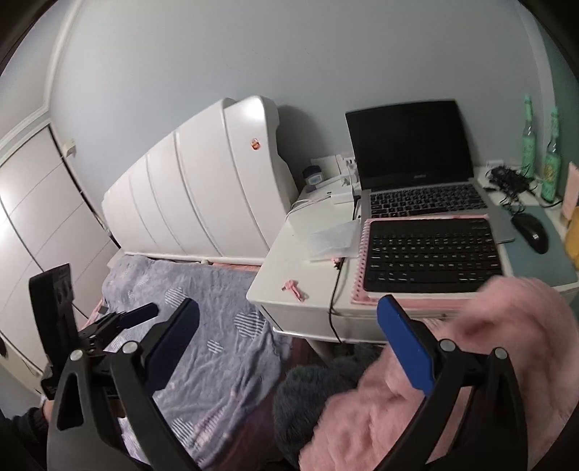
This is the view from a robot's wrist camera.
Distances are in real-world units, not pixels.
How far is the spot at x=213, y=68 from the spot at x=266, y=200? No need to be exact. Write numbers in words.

forty-eight centimetres

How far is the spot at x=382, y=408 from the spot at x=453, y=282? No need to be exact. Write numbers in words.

twenty-three centimetres

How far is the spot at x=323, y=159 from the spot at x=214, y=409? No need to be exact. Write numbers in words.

eighty-two centimetres

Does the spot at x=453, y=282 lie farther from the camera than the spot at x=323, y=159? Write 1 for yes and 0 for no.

0

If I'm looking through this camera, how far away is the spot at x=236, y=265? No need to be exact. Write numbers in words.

eighty-four centimetres

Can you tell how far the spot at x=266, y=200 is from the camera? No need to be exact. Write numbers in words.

sixty-one centimetres

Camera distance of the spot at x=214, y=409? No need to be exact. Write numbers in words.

forty-seven centimetres

